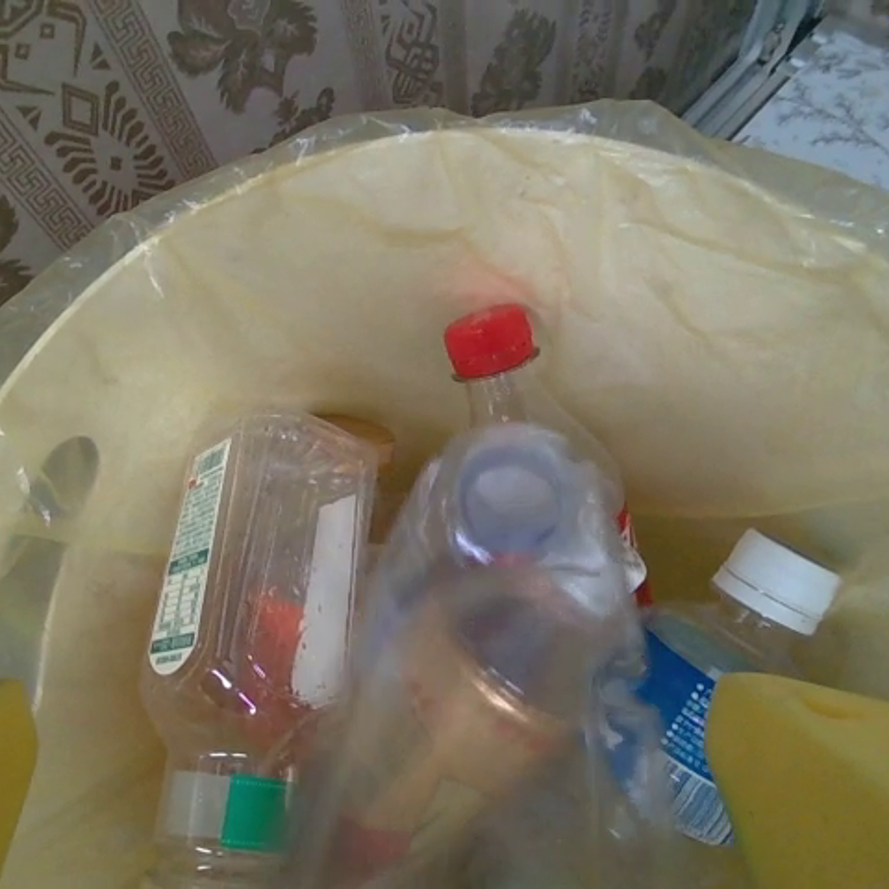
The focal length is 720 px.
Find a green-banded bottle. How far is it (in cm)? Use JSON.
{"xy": [256, 593], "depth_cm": 23.4}
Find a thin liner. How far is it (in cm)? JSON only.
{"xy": [312, 223], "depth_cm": 22.0}
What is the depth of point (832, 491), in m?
0.201
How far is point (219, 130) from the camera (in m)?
0.271
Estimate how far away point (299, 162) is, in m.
0.203
